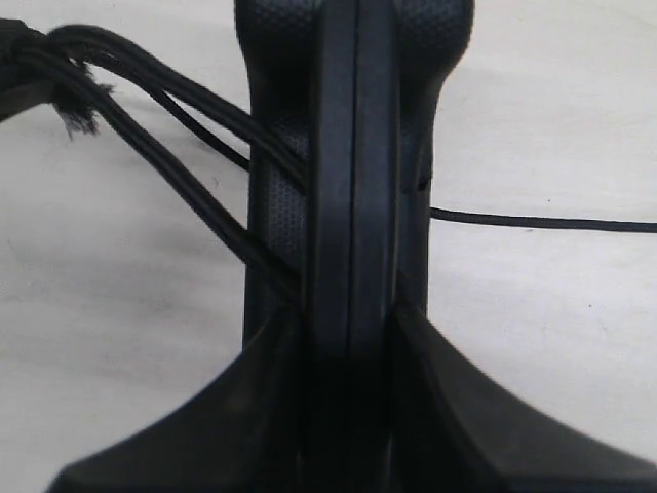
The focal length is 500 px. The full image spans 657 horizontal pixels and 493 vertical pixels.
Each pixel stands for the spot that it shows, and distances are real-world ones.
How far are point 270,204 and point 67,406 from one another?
0.899ft

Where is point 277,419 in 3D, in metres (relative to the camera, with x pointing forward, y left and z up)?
(0.082, 0.008, -0.031)

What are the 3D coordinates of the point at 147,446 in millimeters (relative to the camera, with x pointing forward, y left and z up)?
(61, 22, -26)

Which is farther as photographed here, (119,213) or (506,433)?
(119,213)

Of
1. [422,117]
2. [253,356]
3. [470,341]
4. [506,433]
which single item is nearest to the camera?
[506,433]

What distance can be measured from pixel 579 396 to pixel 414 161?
0.857ft

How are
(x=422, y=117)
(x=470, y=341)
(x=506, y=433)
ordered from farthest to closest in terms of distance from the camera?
(x=470, y=341), (x=422, y=117), (x=506, y=433)

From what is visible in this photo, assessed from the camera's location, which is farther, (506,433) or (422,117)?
(422,117)

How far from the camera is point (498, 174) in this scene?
0.335m

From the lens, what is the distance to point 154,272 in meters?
0.336

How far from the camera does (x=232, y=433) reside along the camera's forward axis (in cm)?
6.5

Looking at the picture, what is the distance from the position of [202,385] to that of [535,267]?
0.230 meters

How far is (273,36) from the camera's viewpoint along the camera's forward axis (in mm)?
124

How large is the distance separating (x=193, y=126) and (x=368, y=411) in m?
0.271

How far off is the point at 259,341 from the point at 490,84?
294mm

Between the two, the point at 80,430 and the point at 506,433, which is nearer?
the point at 506,433

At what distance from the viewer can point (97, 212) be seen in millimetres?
339

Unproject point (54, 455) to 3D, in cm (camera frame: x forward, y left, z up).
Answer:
(33.1, 17.7, -14.9)

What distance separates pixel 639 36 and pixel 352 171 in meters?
0.322

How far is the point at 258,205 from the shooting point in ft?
0.470

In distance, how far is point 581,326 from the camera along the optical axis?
329 mm

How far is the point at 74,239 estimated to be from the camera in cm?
33.9

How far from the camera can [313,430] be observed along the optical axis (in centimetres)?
10.9
